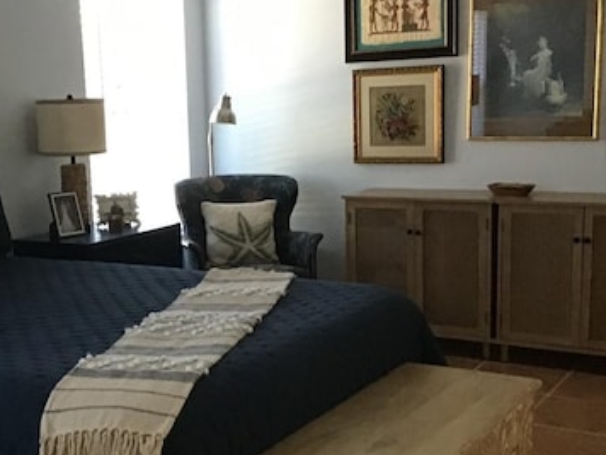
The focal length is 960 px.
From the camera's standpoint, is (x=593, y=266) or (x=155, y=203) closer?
(x=593, y=266)

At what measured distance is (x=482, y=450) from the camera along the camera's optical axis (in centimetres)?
257

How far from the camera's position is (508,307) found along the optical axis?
4.62m

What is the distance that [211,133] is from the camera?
5671 mm

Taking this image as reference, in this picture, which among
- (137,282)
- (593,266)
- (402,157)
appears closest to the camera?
(137,282)

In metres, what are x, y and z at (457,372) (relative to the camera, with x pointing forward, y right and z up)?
(3.01, 0.48, -0.45)

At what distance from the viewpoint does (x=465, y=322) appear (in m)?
4.73

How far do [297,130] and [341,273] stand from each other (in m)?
0.85

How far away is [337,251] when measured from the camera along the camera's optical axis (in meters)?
5.49

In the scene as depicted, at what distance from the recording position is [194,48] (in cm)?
565

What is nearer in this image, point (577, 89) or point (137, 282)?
point (137, 282)

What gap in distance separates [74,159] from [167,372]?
250 centimetres

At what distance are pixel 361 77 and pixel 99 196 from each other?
159 cm

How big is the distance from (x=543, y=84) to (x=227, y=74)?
1.86 m

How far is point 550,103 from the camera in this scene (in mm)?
4781

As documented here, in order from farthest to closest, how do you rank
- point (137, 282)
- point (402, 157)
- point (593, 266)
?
point (402, 157) → point (593, 266) → point (137, 282)

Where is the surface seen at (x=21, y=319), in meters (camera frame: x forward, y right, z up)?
(2.96, -0.89, -0.29)

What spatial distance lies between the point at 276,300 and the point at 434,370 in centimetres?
54

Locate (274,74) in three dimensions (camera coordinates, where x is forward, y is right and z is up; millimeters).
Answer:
(5533, -164, 876)

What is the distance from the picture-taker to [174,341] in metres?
2.60

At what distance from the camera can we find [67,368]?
2.39 meters

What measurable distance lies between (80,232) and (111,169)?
2.32 ft
